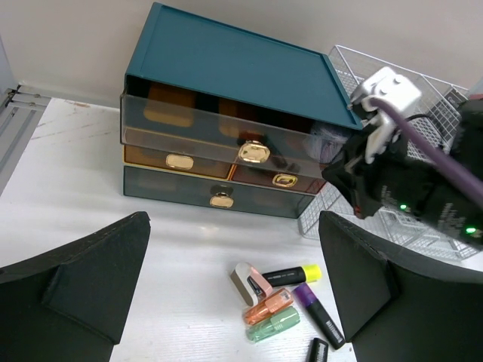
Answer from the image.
Input: How far across, left or right, is the gold handle from the jaws? (in millimeters) A rough figure will do. Format: JSON Positive means right.
Output: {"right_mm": 22}
Input: gripper pushed 100 millimetres where it points... still short of the gold handle? Format: JSON
Output: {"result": true}
